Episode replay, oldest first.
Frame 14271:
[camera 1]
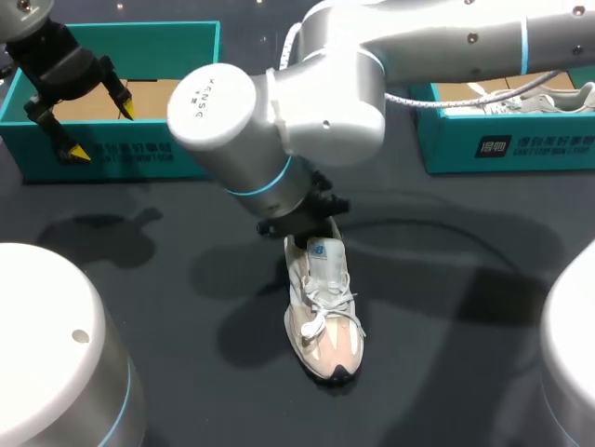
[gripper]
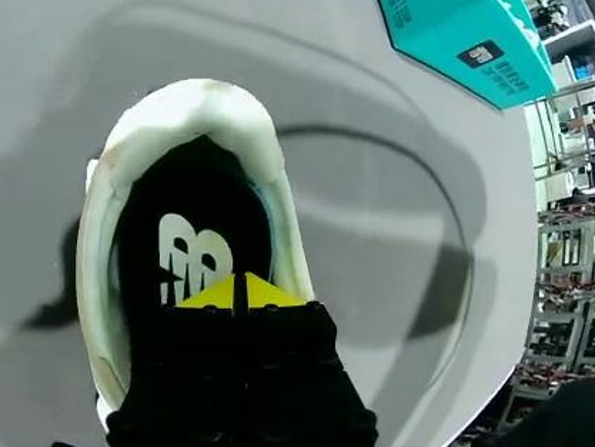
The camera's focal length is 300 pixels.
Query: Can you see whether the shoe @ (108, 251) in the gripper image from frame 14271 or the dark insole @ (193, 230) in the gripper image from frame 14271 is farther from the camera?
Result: The dark insole
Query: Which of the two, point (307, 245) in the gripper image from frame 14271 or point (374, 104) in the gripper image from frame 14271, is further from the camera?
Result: Point (374, 104) in the gripper image from frame 14271
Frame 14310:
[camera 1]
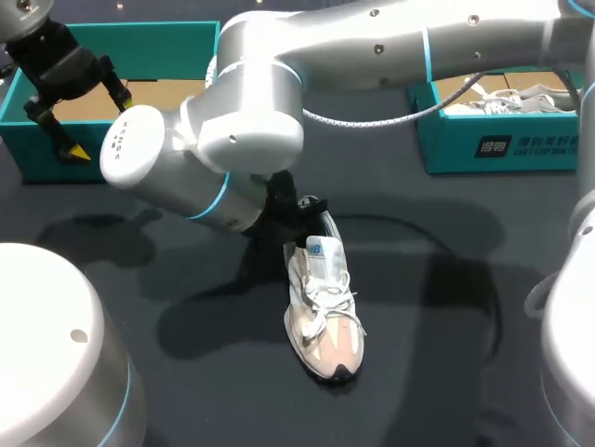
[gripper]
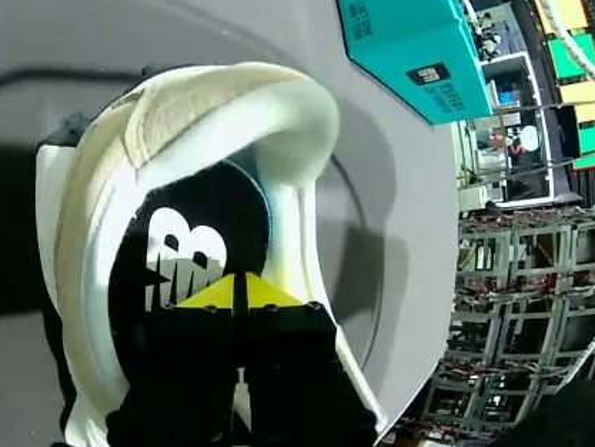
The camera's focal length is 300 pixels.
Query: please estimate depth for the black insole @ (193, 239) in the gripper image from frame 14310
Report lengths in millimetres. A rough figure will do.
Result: 105 mm
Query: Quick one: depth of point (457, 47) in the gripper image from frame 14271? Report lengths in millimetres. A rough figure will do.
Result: 274 mm
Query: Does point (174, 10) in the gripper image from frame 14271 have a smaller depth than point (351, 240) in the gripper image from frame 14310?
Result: Yes
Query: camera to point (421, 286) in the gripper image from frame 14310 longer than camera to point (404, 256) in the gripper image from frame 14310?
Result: Yes
